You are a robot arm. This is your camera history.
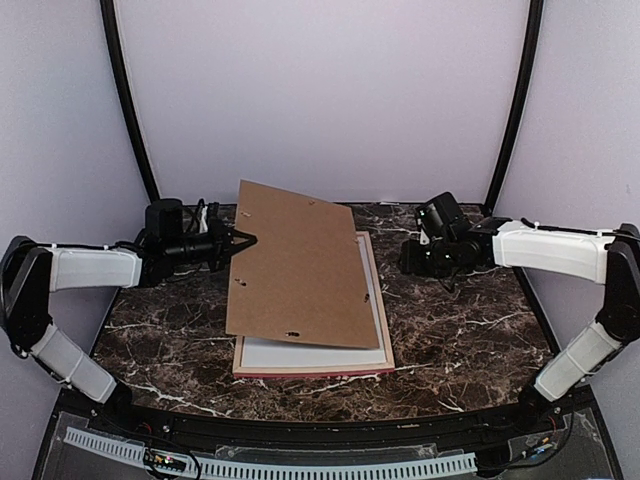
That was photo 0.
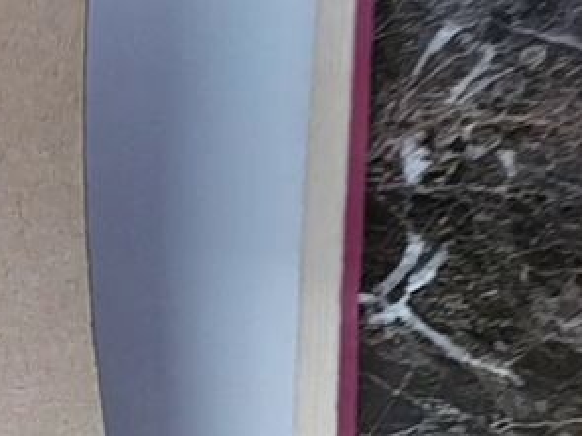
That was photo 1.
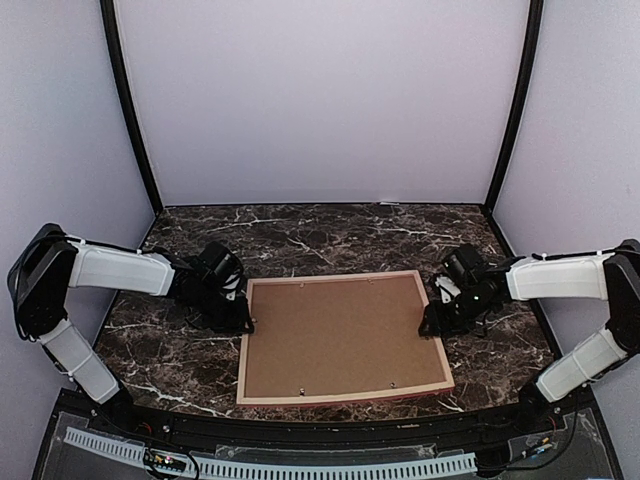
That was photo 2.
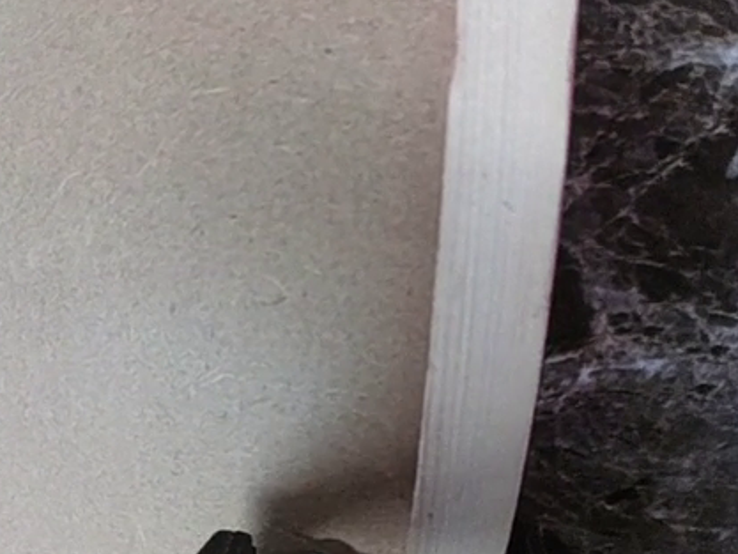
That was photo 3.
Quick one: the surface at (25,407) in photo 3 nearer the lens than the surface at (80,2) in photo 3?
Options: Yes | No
No
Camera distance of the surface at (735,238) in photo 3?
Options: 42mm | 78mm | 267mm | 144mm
78mm
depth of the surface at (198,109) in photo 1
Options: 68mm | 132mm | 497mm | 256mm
256mm
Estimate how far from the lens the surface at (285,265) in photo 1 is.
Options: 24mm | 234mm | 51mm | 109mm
234mm
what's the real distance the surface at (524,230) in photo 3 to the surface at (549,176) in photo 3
7mm.
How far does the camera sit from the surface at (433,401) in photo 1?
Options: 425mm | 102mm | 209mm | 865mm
209mm
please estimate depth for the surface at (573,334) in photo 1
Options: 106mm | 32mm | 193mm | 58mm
193mm
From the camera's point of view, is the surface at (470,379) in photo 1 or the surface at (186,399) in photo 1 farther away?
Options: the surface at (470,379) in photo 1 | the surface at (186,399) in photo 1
the surface at (186,399) in photo 1
